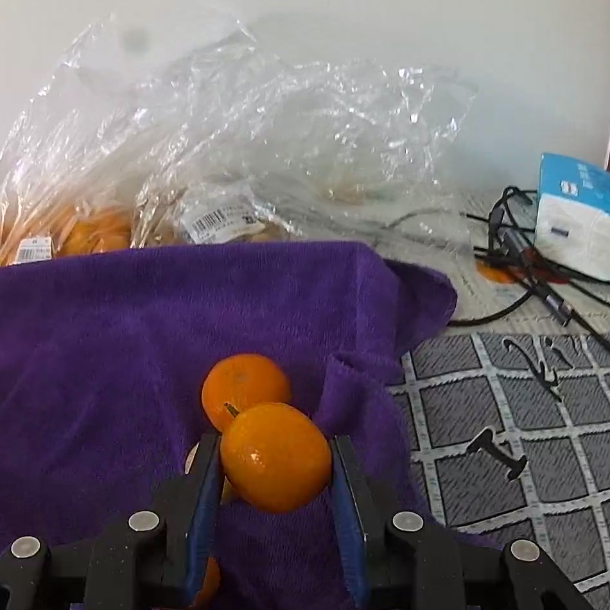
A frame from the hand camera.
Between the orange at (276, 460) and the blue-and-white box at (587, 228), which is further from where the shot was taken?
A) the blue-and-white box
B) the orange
A
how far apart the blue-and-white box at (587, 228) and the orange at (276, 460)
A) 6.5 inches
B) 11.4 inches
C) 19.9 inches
B
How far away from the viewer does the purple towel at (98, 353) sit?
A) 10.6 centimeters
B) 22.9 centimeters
B
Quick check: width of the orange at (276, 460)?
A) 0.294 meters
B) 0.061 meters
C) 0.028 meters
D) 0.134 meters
C
